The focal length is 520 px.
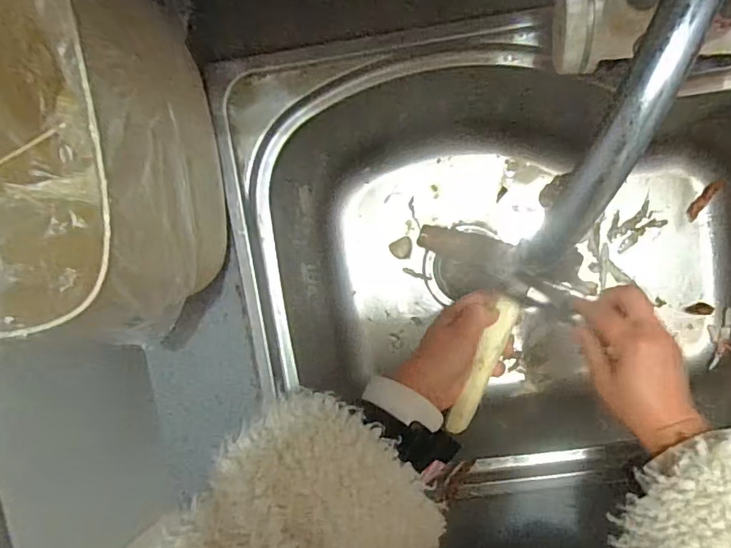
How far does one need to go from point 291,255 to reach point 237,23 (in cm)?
20.2

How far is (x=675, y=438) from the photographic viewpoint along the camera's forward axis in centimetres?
34.4

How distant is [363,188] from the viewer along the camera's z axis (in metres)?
0.667

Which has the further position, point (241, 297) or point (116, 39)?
point (241, 297)

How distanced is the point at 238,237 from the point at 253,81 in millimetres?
138

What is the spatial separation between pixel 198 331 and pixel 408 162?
324 millimetres

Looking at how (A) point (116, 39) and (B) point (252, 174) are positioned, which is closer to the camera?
(A) point (116, 39)

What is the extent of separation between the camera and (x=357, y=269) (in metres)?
0.673

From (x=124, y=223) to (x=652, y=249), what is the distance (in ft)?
1.878

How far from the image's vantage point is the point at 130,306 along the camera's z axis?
1.204 ft

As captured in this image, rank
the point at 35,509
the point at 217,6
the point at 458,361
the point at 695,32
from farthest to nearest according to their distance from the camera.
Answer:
the point at 35,509 > the point at 217,6 > the point at 458,361 > the point at 695,32

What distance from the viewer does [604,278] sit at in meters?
0.625

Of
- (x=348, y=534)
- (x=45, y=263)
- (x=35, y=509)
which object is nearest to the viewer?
(x=348, y=534)

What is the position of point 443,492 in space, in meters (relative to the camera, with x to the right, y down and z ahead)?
(0.074, 0.207, 0.465)

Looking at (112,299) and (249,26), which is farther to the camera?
(249,26)

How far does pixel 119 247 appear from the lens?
32.9 centimetres

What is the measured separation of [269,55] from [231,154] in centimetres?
9.2

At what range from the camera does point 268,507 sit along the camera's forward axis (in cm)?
31.6

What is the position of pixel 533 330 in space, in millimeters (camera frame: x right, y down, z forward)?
(220, 74, 649)

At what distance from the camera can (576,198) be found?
21.8 centimetres

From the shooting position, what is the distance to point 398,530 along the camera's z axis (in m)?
0.327

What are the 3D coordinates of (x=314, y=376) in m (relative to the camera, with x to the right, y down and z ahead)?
(-0.052, 0.110, 0.550)

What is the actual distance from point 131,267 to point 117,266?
0.46 inches
